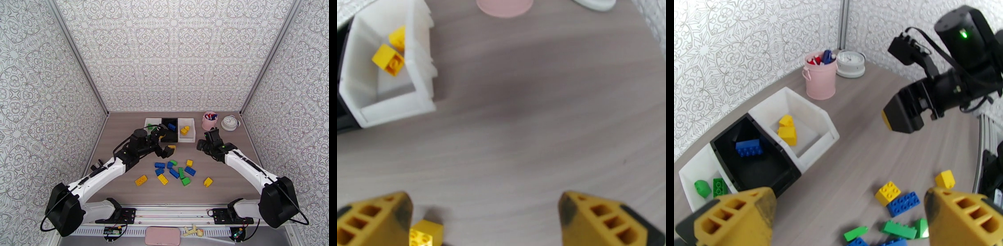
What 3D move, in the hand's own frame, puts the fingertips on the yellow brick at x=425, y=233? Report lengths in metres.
0.072 to the left, 0.116 down and 0.029 forward

